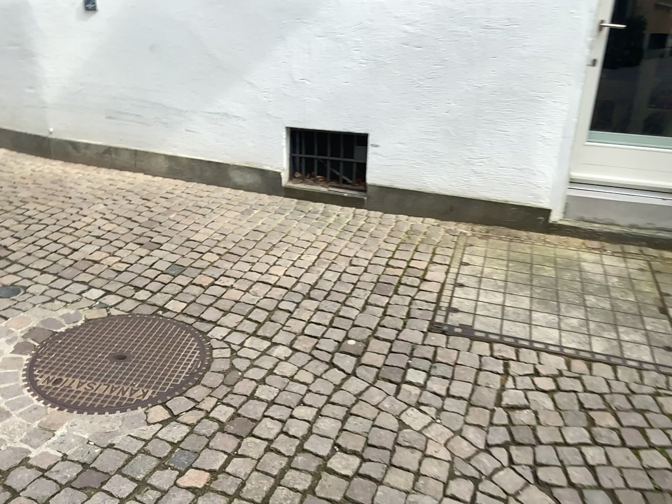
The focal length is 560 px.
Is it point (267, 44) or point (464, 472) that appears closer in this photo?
point (464, 472)

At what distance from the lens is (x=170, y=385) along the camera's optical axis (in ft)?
7.29

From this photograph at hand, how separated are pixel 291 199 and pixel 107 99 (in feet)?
5.51

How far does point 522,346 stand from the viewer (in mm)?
2521

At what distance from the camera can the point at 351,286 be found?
3023mm

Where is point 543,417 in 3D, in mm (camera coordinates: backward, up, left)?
(-2133, -630, -813)

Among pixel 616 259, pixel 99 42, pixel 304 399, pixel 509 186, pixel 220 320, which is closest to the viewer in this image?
pixel 304 399

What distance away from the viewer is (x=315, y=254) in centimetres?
333

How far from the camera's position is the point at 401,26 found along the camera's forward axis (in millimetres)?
3441

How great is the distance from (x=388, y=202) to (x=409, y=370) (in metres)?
1.70

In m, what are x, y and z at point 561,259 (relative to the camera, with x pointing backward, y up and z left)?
(-3.26, -0.04, -1.35)

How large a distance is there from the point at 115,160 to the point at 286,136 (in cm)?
148

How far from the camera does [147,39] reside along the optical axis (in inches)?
159

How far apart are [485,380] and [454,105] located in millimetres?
1881

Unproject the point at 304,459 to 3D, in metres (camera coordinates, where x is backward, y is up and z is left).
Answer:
(-1.89, -0.70, 0.09)

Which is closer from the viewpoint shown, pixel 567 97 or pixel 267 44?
pixel 567 97

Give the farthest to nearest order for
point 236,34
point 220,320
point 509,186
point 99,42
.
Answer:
1. point 99,42
2. point 236,34
3. point 509,186
4. point 220,320

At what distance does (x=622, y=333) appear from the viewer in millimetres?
2615

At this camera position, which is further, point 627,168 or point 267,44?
point 267,44

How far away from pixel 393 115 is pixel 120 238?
1.89 m

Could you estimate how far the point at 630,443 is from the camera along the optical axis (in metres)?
2.01

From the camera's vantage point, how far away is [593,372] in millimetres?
2361

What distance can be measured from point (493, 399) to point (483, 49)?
2127mm
